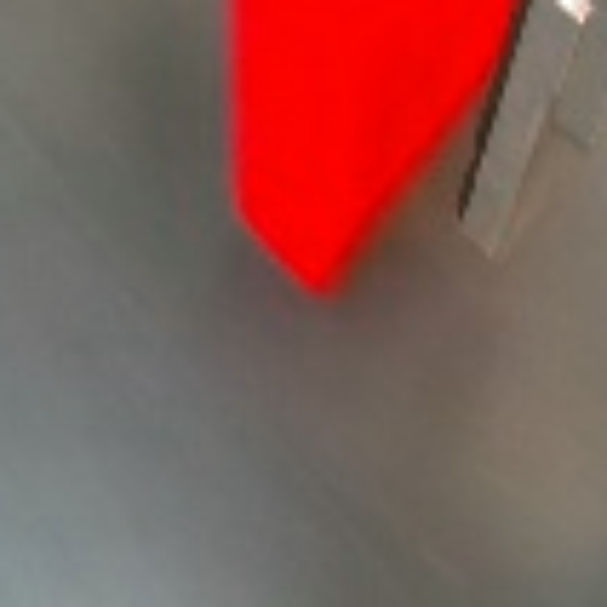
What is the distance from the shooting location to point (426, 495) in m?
0.138

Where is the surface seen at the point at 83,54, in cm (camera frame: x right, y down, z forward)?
(-4.2, -3.6, 16.7)

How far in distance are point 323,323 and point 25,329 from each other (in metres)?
0.048

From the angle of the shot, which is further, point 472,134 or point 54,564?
point 472,134

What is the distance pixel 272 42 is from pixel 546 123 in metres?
0.037

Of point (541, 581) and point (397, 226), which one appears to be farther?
point (397, 226)

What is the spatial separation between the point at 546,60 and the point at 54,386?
82 mm

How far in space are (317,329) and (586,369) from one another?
43mm

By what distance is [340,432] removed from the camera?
14.1 cm

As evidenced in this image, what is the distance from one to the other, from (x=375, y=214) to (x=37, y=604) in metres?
0.070

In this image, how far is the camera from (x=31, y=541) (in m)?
0.131

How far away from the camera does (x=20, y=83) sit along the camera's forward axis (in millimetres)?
164

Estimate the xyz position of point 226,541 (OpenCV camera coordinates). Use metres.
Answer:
(-0.011, 0.025, 0.133)

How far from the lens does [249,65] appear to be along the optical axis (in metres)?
0.128

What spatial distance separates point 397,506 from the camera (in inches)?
5.39

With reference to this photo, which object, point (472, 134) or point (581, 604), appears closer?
point (581, 604)

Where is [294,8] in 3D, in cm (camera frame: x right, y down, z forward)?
(-0.1, -2.9, 11.5)

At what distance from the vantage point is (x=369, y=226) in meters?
0.151

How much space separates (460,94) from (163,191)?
2.14 inches

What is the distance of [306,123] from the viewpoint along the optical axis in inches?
4.98

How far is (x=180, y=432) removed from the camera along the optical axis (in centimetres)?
13.9
